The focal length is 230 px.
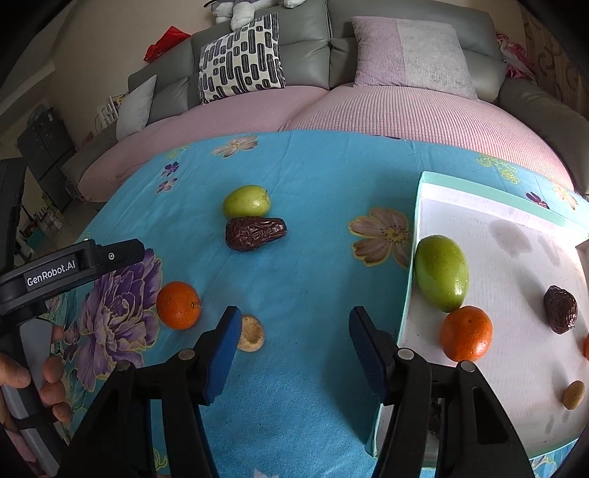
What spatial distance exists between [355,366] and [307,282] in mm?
73

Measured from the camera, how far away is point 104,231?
0.291 meters

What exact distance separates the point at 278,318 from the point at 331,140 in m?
0.267

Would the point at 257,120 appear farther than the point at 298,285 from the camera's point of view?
Yes

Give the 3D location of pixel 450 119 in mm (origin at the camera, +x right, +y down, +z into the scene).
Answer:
(312, -265, 307)

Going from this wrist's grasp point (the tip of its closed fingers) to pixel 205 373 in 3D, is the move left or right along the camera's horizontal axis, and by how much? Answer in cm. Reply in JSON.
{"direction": "left", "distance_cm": 3.1}

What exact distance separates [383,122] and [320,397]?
0.426 metres

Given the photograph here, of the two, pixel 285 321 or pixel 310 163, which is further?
pixel 310 163

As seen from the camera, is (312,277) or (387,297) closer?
(387,297)

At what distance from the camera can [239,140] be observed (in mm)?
375

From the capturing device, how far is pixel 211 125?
1.695ft

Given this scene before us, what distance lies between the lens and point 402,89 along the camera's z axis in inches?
17.88

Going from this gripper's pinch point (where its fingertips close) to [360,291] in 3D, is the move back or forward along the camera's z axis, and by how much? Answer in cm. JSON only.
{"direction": "forward", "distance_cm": 2.8}

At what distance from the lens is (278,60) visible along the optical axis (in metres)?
0.628

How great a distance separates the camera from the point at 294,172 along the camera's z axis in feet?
0.878

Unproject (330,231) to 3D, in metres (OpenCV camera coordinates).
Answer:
(0.033, -0.020, 0.201)

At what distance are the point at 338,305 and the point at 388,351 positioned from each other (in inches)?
3.29

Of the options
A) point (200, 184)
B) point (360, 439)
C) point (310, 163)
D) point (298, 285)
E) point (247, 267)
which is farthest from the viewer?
point (200, 184)

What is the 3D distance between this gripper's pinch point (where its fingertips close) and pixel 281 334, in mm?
29

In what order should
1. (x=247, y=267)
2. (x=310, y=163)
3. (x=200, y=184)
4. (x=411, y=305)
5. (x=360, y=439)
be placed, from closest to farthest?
(x=360, y=439) → (x=411, y=305) → (x=247, y=267) → (x=310, y=163) → (x=200, y=184)

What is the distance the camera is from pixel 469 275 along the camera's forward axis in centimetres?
13.8

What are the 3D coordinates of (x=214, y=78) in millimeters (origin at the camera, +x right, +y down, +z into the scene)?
(-312, -692, 657)

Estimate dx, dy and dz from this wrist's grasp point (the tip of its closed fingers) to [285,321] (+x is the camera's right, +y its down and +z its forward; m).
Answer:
(-0.007, 0.012, 0.024)

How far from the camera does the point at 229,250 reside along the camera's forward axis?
0.208 m

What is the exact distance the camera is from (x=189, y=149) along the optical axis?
1.318ft

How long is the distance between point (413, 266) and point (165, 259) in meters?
0.235

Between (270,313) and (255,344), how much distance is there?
3.0 cm
